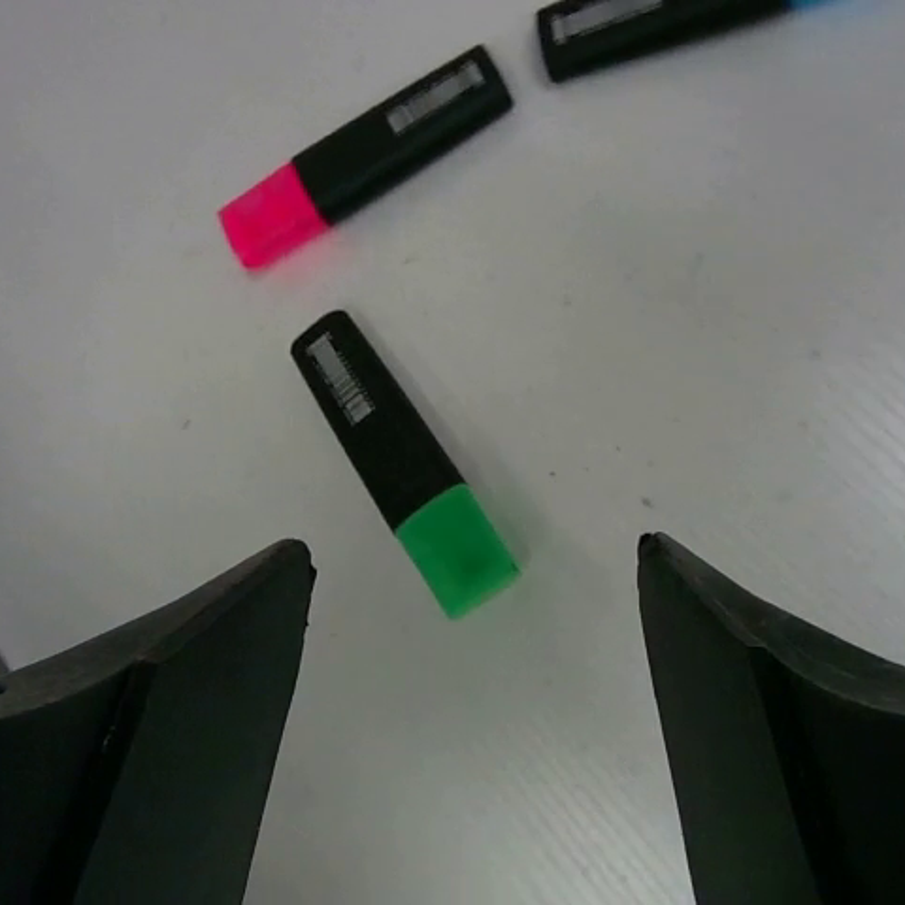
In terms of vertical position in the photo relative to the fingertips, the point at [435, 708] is further down.
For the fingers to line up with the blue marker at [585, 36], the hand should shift 3 cm to the right.
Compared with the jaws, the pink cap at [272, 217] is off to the left.
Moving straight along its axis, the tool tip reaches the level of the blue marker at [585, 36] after 15 cm.
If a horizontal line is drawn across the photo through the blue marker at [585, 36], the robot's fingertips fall below it.
